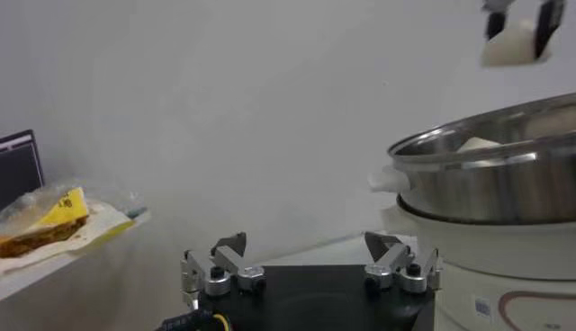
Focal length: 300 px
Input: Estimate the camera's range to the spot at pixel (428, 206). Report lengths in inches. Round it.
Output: About 13 inches from the camera.
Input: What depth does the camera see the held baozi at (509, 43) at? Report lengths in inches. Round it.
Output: Looks like 15 inches.
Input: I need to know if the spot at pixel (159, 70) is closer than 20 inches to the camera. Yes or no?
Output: No.
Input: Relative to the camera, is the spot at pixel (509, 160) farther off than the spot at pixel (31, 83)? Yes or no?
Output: No.
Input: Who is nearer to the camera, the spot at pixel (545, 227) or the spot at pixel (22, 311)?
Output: The nearer one is the spot at pixel (545, 227).
